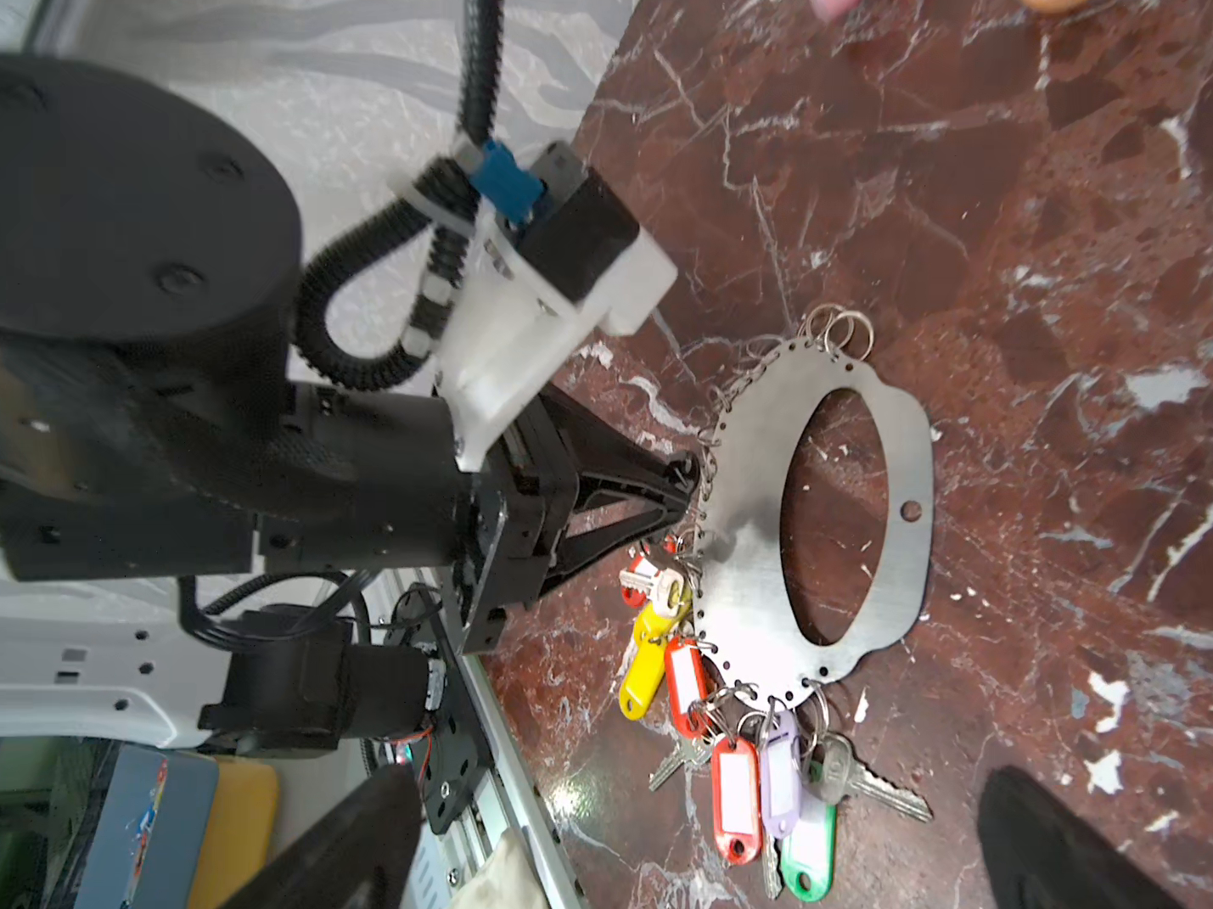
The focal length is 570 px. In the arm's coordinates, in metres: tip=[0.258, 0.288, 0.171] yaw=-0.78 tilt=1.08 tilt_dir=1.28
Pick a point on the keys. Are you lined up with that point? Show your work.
Keys: pixel (733, 798)
Going straight down, the gripper lands at: (981, 759)
Gap right in the picture ≈ -0.108 m
Gap up in the picture ≈ -0.015 m
Picture right, in the arm's axes = (cos(yaw), sin(yaw)) = (cos(-0.78), sin(-0.78)) = (0.711, -0.703)
Picture up, in the arm's axes = (-sin(yaw), cos(yaw)) = (0.703, 0.711)
Move = gap right × picture right + gap up × picture up = -0.108 × (0.711, -0.703) + (-0.015) × (0.703, 0.711) = (-0.087, 0.065) m
Goal = tip + move = (0.258, 0.288) + (-0.087, 0.065) = (0.171, 0.353) m
Length of the move = √((-0.087)² + 0.065²) = 0.109 m
Lined up (within 0.02 m)? 0.109 ≥ 0.02, so no
